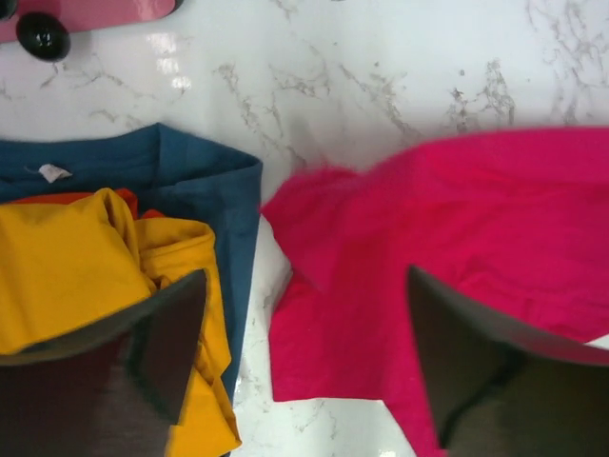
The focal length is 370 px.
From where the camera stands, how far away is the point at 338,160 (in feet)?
1.058

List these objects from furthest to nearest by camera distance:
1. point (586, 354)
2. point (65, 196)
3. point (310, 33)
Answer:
point (310, 33) > point (65, 196) > point (586, 354)

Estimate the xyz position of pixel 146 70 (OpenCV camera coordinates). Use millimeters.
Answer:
(-130, -126, 292)

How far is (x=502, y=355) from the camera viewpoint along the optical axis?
0.075 meters

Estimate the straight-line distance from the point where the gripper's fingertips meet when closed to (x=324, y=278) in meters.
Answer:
0.180

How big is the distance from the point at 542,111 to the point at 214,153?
302mm

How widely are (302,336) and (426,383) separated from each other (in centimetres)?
21.6

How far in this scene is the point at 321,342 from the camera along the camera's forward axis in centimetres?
33.4

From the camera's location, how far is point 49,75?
282 mm

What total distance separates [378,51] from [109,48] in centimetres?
21.7

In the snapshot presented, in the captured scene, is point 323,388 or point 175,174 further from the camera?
point 323,388

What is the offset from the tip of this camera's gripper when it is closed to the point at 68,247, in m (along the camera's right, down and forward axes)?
(-0.138, -0.009, 0.064)

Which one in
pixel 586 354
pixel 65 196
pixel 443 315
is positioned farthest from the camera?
pixel 65 196

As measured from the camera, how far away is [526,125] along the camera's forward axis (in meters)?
0.345

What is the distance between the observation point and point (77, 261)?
0.217 metres

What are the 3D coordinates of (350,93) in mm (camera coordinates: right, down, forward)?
(35, -116, 318)

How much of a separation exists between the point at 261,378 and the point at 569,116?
37.7 centimetres

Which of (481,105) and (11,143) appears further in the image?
(481,105)

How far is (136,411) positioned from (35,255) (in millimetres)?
184

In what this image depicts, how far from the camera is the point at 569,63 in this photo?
345mm

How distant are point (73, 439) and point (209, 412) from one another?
0.205 meters

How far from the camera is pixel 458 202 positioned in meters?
0.337

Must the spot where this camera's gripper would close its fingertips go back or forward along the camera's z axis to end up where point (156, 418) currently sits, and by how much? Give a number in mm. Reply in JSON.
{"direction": "back", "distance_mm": 50}

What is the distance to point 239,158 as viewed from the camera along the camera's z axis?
0.302 metres

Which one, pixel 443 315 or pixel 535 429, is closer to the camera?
pixel 535 429

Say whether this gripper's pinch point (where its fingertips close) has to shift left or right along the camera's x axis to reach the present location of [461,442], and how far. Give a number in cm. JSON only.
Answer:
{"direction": "right", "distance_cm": 4.1}

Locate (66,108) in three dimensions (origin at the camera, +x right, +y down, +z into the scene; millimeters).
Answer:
(-189, -95, 286)
